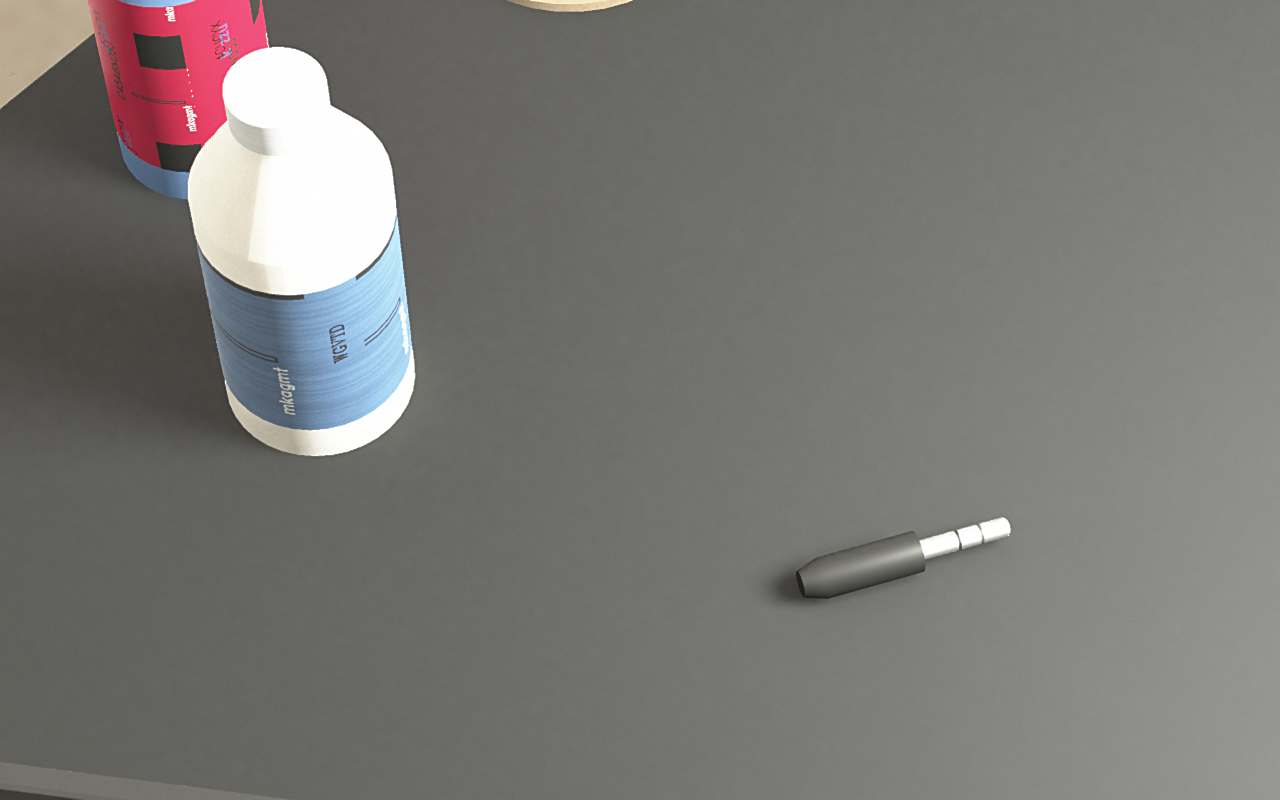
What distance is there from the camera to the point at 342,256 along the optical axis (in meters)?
0.962

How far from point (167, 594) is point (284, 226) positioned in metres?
0.135

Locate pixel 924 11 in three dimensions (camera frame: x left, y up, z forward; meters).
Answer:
(-0.100, 0.137, 1.145)

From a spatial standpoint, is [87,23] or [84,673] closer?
[84,673]

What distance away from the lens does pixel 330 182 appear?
0.952m

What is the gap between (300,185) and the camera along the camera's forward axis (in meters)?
0.948

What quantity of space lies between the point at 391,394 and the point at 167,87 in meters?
0.125

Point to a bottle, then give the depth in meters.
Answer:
(301, 261), 0.957 meters

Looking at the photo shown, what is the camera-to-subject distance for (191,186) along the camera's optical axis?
3.187 feet

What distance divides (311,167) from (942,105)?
267mm

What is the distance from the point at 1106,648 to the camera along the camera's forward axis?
100.0 centimetres

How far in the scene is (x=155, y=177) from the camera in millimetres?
1096

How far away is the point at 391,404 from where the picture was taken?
1041 mm

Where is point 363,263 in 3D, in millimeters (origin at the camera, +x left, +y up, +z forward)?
(83, 41, 973)

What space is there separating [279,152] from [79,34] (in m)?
0.750

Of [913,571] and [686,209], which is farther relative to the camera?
[686,209]

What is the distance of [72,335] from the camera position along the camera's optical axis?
1.070 meters

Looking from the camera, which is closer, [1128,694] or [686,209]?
[1128,694]
